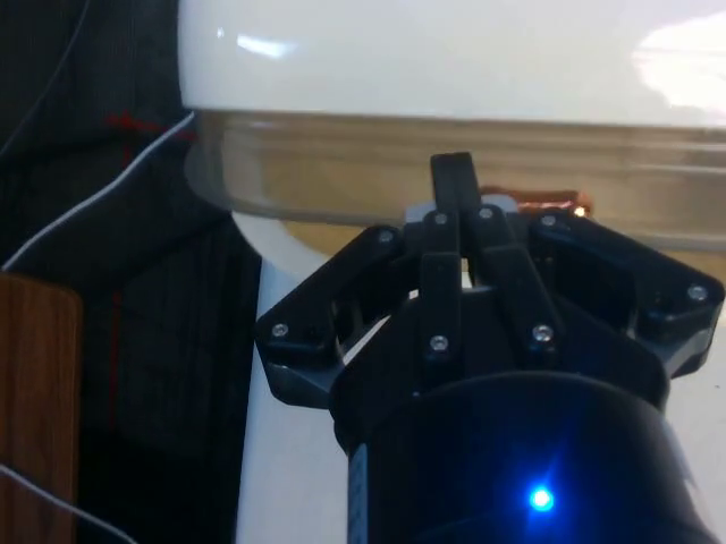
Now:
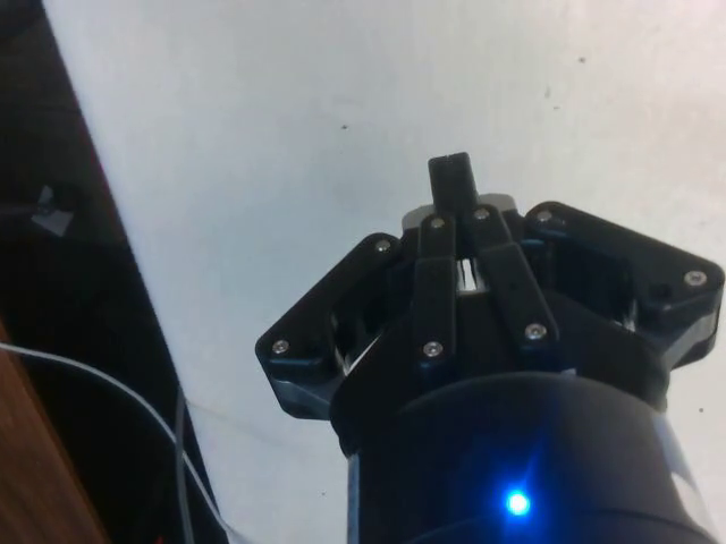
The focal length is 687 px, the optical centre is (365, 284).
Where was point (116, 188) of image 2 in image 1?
[258, 402]
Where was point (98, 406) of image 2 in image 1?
out of view
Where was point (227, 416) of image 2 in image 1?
out of view
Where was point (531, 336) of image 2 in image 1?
moved
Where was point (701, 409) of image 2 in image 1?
out of view
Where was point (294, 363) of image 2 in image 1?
moved
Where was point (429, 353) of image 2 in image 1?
moved
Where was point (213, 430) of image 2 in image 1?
out of view
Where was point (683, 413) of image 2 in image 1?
out of view
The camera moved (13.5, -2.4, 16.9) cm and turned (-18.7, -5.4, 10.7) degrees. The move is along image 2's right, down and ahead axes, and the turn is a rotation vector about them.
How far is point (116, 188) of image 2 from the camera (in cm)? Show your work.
Match in image 1: (258, 402)
Lens distortion: small
Without the rotation = (258, 402) rotated by (18.7, 5.4, -10.7) degrees = (327, 188)
Parallax in x = 327 - 116 = 211 px
Pixels from centre = 327 - 365 = -38 px
Depth = (focal length * move right - pixels from centre * move ahead) / parallax = (687 * 13.5 - (-38) * 16.9) / 211 = (9274.5 - (-642.2)) / 211 = 9916.7 / 211 = 47.0 cm
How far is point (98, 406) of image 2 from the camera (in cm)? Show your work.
Match in image 1: out of view, so can't triangulate
Estimated depth ~ 143.3 cm
